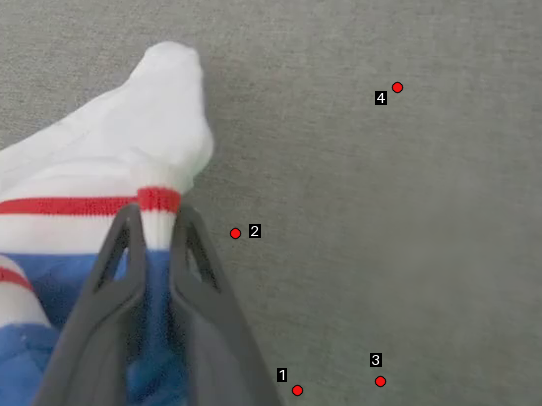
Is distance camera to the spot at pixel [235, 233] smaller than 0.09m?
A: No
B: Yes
A
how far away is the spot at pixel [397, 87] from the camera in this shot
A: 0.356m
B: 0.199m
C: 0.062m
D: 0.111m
B
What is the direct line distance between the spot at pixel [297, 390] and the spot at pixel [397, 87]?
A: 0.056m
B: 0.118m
B
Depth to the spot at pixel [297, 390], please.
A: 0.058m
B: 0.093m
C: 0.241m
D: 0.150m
D
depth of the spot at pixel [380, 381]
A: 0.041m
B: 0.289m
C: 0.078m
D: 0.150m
D
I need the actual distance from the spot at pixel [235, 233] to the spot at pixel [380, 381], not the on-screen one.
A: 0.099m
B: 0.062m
B
